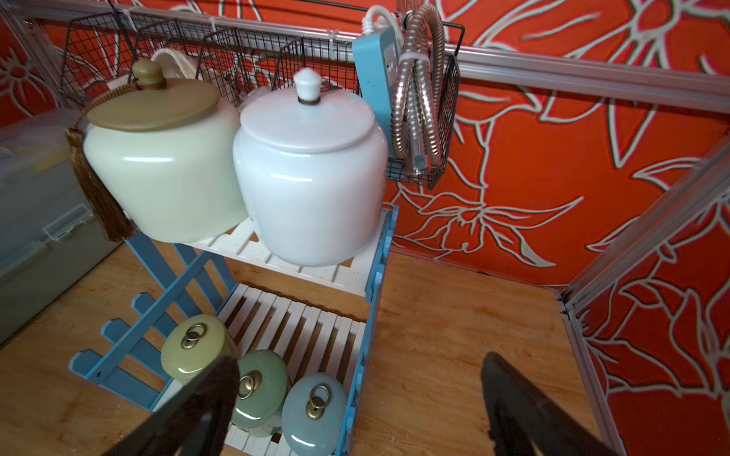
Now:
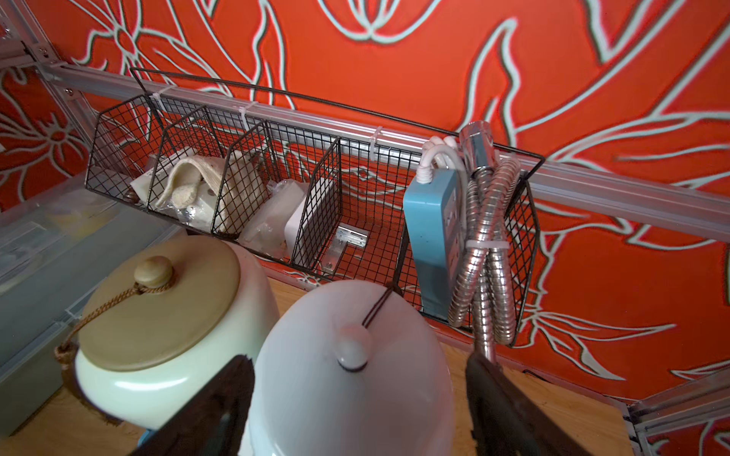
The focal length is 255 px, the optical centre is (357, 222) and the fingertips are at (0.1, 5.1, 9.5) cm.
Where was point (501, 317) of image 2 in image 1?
[427, 127]
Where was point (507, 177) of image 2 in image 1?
[428, 11]
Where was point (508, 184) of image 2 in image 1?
[428, 17]
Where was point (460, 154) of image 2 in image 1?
[396, 18]
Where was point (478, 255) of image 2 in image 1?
[407, 66]
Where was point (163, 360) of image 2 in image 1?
[163, 125]
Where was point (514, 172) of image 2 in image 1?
[433, 11]
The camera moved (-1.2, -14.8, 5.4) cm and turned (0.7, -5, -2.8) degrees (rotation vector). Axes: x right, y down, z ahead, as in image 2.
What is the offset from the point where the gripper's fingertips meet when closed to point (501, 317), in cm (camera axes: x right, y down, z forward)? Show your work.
Same point in image 1: (427, 127)
Lens distortion: small, but non-square pixels can throw off triangulation
Depth ≈ 18.2 cm
Right of the camera ≈ 10.3 cm
Down from the camera ≈ 6.4 cm
From the fingertips = (right, down, depth) - fingertips = (10.3, 6.4, 18.2) - (0.1, 5.1, 9.5) = (10.2, 1.3, 8.7) cm
Between the fingers? no
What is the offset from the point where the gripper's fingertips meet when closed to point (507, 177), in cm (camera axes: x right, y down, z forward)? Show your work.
Same point in image 1: (428, 11)
Lens distortion: small, but non-square pixels can throw off triangulation
Depth ≈ 17.9 cm
Right of the camera ≈ 10.6 cm
Down from the camera ≈ -2.9 cm
From the fingertips = (right, down, depth) - fingertips = (10.6, -2.9, 17.9) - (0.1, 5.1, 9.5) = (10.5, -8.0, 8.4) cm
Between the fingers? no
